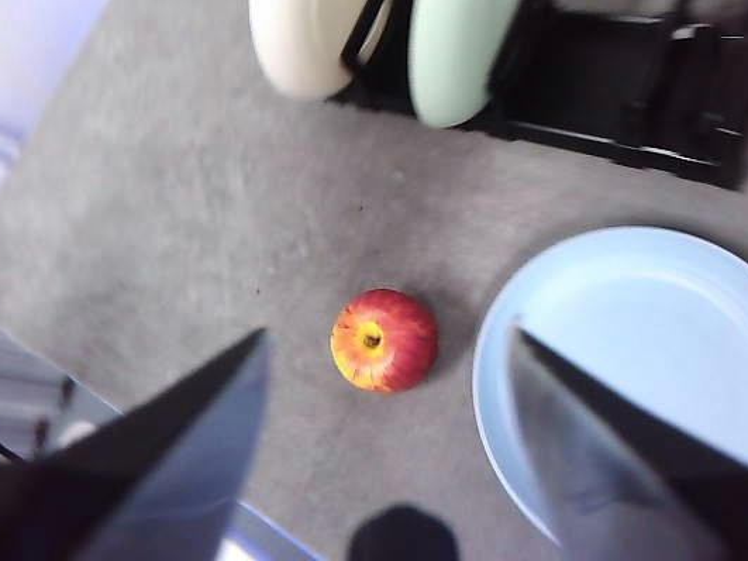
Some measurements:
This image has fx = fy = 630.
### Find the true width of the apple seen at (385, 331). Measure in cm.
approx. 7.4 centimeters

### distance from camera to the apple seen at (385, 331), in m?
approx. 0.432 meters

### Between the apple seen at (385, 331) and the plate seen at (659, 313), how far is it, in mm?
approx. 180 millimeters

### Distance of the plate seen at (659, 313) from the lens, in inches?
approx. 16.3 inches

